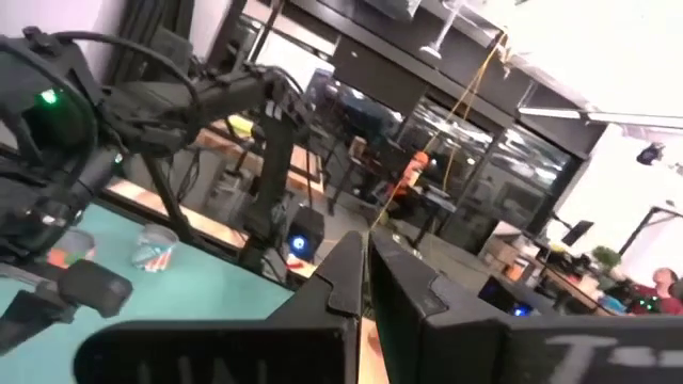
**Question:** depth of point <218, 201>
No need to be exact. Say it as you would aloud.
**Answer:** two hundred seventy-three centimetres

**Question:** depth of point <475, 216>
No need to be exact. Say it as you would aloud.
**Answer:** four hundred thirty-six centimetres

**Question:** depth of point <449, 170>
No need to be exact. Say it as you would aloud.
**Answer:** four hundred twenty-one centimetres

**Question:** depth of point <609, 289>
No need to be exact. Say it as you would aloud.
**Answer:** three hundred eleven centimetres

